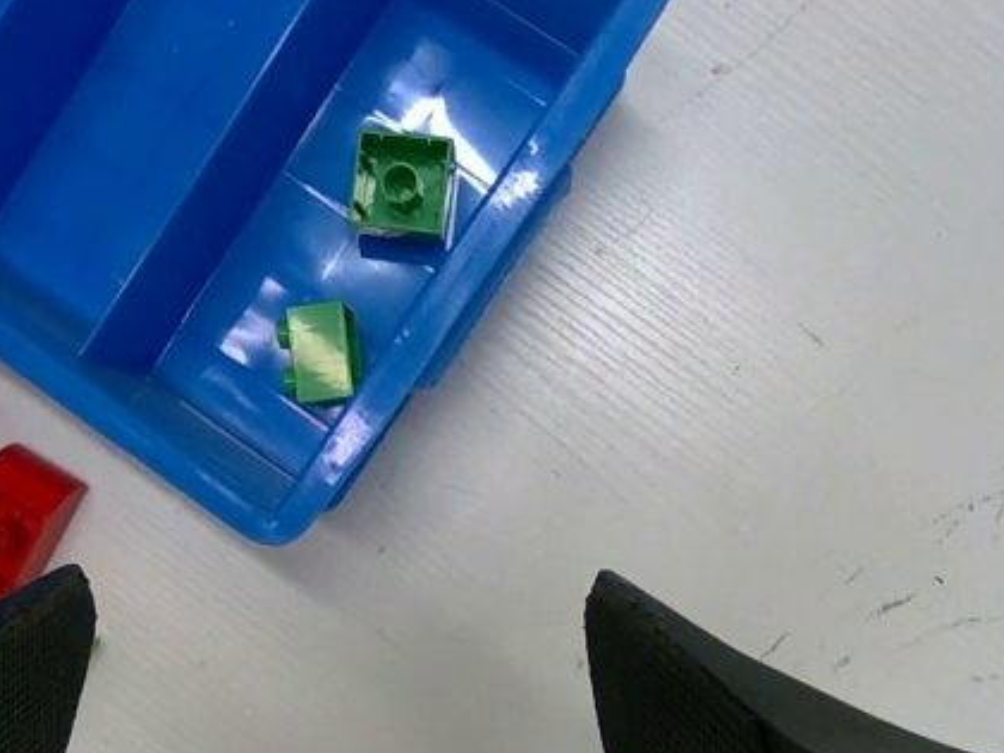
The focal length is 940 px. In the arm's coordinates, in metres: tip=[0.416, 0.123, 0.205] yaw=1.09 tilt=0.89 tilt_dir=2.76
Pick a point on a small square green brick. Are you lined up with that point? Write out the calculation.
Small square green brick: pixel (319, 335)
Where the gripper would land if it went straight down: (421, 533)
Gap right in the picture ~ -0.031 m
Gap up in the picture ~ 0.066 m
Picture right, in the arm's axes = (cos(yaw), sin(yaw)) = (cos(1.09), sin(1.09)) = (0.462, 0.887)
Picture up, in the arm's axes = (-sin(yaw), cos(yaw)) = (-0.887, 0.462)
Move = gap right * picture right + gap up * picture up = -0.031 * (0.462, 0.887) + 0.066 * (-0.887, 0.462) = (-0.073, 0.003) m
New position = tip + move = (0.416, 0.123) + (-0.073, 0.003) = (0.343, 0.126) m
Length of the move = sqrt((-0.073)**2 + 0.003**2) = 0.073 m
Lined up (within 0.02 m)? 0.073 >= 0.02, so no
